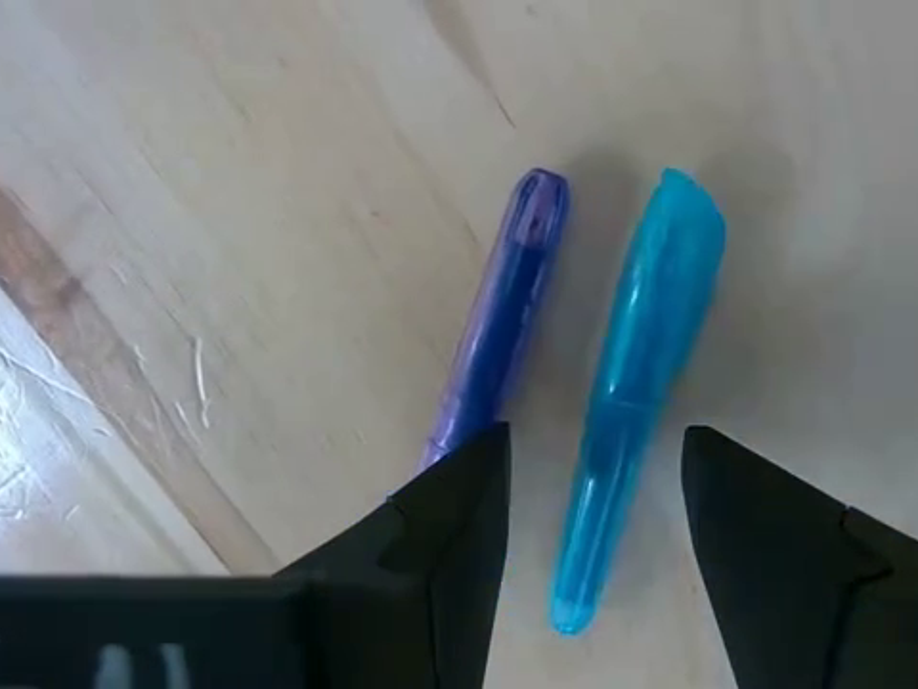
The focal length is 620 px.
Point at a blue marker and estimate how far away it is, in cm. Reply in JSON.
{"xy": [633, 391], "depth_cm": 11.2}
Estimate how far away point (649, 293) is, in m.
0.108
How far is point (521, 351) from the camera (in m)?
0.114
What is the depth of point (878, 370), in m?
0.114
